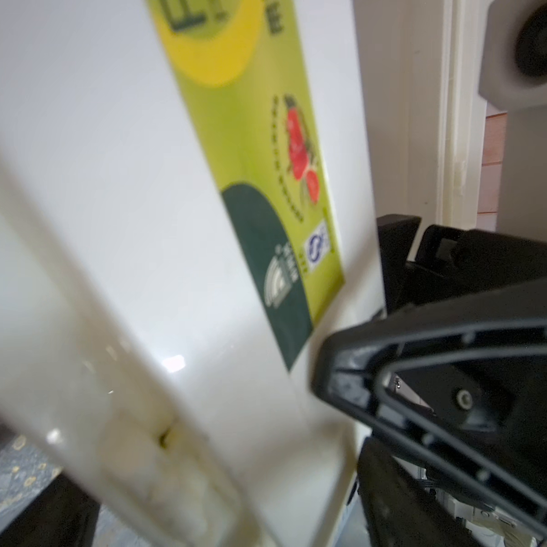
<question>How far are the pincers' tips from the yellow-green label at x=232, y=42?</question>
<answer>10 centimetres</answer>
